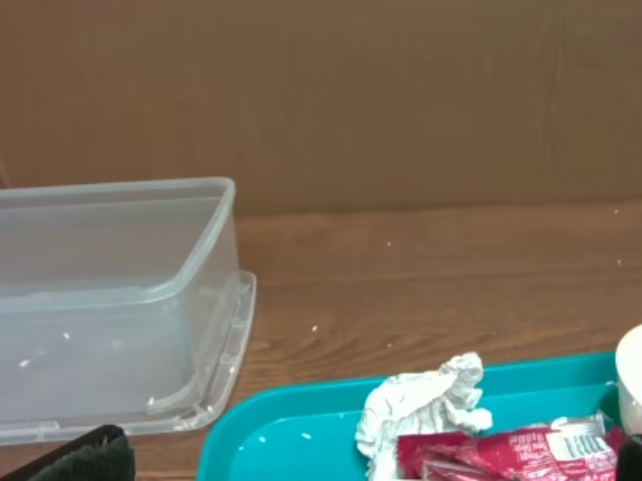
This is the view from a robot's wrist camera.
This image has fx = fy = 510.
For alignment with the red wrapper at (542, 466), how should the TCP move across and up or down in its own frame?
right: 9.0 centimeters and down: 14.0 centimeters

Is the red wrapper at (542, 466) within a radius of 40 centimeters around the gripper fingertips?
yes

